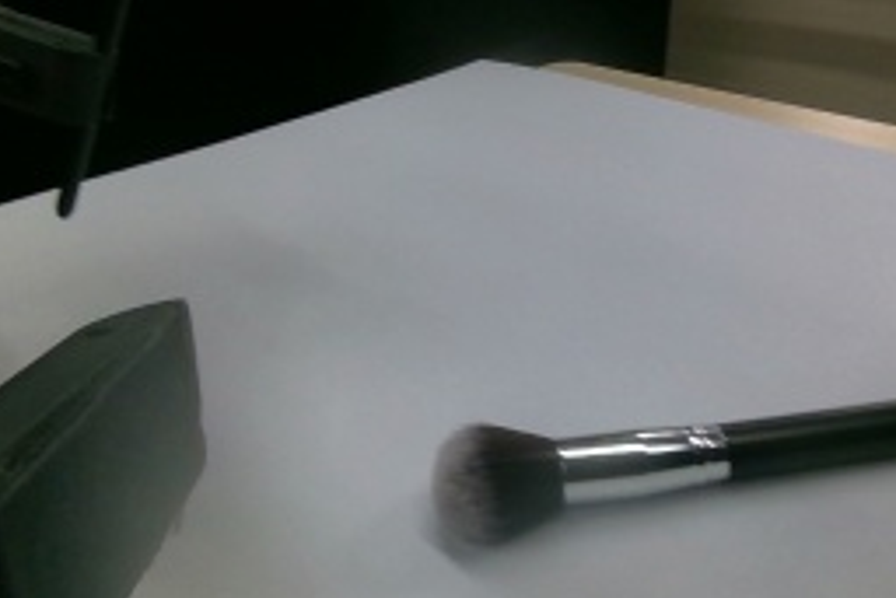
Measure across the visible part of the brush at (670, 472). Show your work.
Actual size ~ 13.4 cm
Opposite edges: (434, 487), (878, 459)
Apparent size = sqrt((878 - 434)**2 + (487 - 459)**2) = 445 px
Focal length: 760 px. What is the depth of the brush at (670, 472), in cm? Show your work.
Depth = focal length * actual size / apparent size = 760 * 13.4 / 445 = 22.9 cm
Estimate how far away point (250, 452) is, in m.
0.263
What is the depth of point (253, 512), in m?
0.240
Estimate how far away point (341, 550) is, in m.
0.224
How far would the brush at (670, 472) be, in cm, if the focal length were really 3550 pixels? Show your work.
Depth = focal length * actual size / apparent size = 3550 * 13.4 / 445 = 106.9 cm
